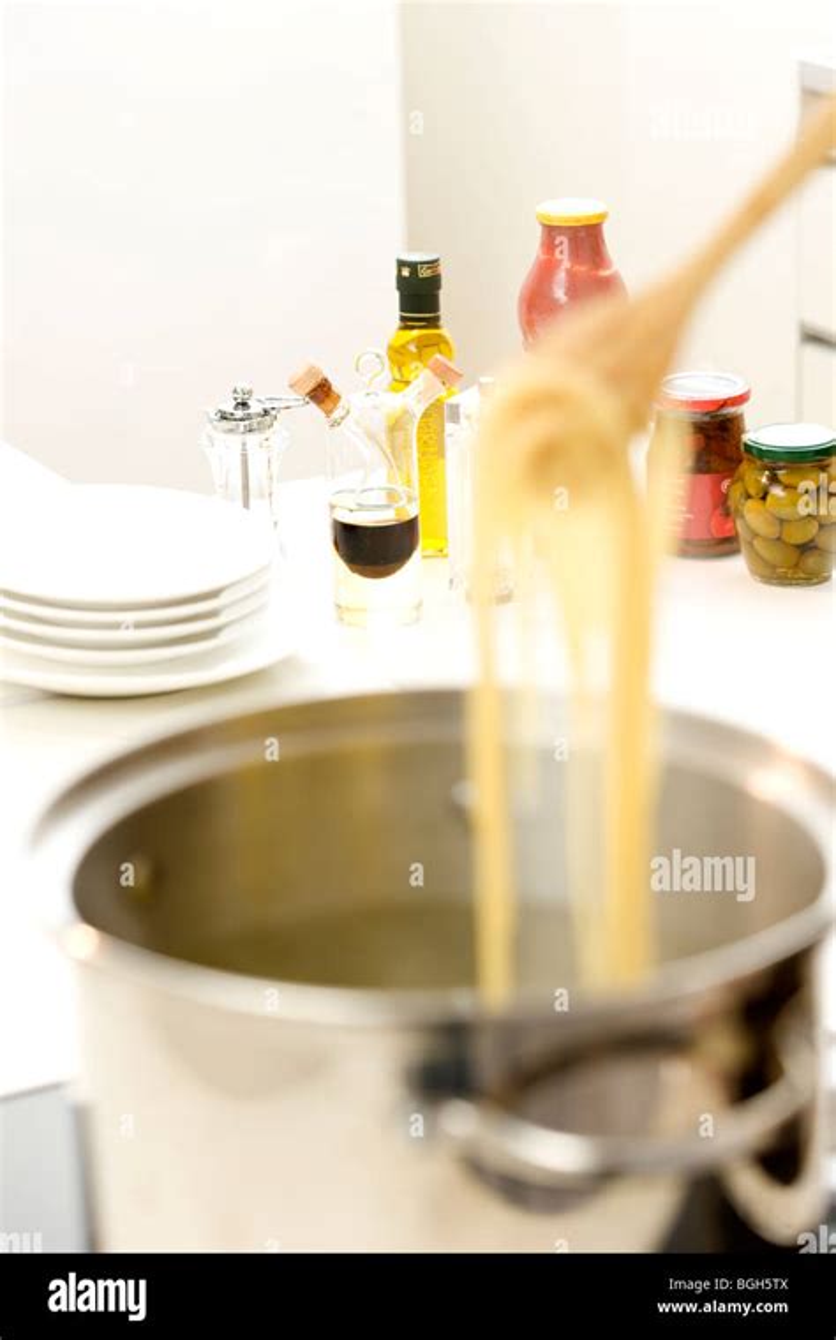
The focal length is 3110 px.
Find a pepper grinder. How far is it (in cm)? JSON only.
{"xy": [249, 450], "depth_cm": 207.5}
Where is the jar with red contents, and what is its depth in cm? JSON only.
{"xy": [702, 455], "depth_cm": 203.8}
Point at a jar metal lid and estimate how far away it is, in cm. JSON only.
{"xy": [702, 392], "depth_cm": 204.6}
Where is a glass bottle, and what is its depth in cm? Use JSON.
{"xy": [410, 365], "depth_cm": 208.3}
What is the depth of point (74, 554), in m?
1.926
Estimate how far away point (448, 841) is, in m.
1.436
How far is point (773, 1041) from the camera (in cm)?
124.3
